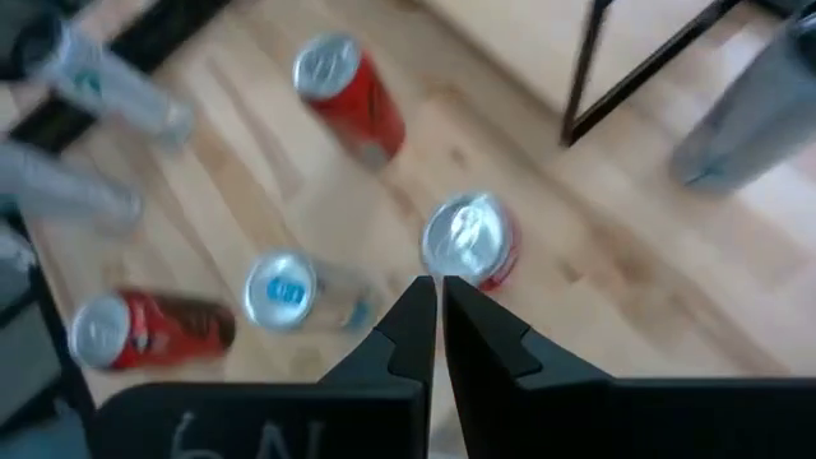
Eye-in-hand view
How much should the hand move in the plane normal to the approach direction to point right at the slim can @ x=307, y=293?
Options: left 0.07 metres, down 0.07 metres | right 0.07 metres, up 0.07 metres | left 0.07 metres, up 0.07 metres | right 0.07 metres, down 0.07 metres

left 0.07 metres, down 0.07 metres

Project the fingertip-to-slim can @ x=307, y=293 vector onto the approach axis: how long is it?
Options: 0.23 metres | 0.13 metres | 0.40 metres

0.13 metres

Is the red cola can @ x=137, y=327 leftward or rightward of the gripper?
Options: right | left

left

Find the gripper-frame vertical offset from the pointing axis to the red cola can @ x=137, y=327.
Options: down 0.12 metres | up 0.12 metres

down 0.12 metres

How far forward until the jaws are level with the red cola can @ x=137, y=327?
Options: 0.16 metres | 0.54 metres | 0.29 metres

0.16 metres

